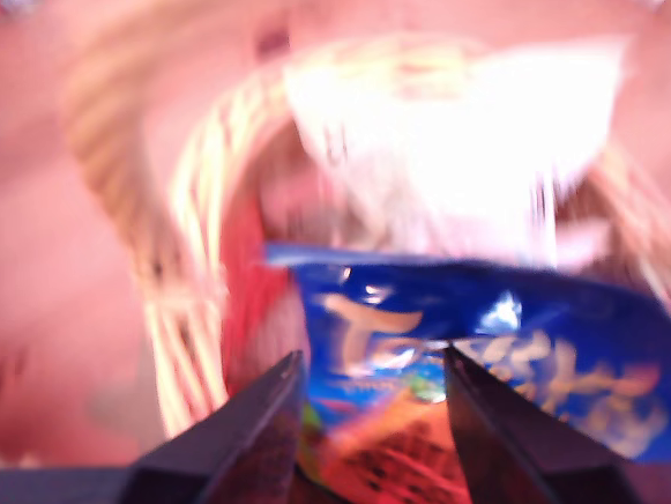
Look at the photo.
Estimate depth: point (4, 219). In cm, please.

28.0 centimeters.

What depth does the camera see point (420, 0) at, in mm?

363 millimeters.

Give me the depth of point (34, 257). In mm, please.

273 millimeters.

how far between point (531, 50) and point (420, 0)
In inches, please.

3.3 inches.

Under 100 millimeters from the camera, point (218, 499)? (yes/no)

Yes.

